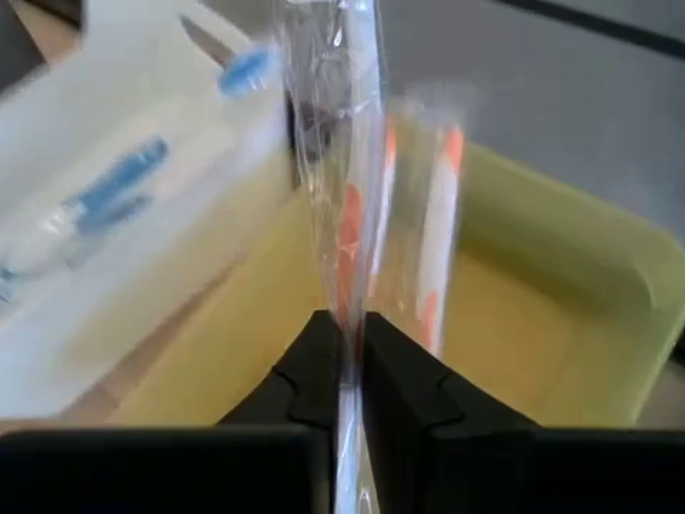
camera-to-spot at pixel column 287, row 174 distance (meters) = 0.22
viewer distance to the spot at pixel column 435, row 246 (meters) = 0.17
the spot at pixel column 13, row 59 depth (meters) = 0.24
the spot at pixel column 644, row 69 to the spot at pixel column 13, row 59 dist (meters) = 1.54
depth of the spot at pixel column 670, row 152 (meters) = 1.21
estimated depth of the spot at pixel column 213, row 66 (meters) = 0.24
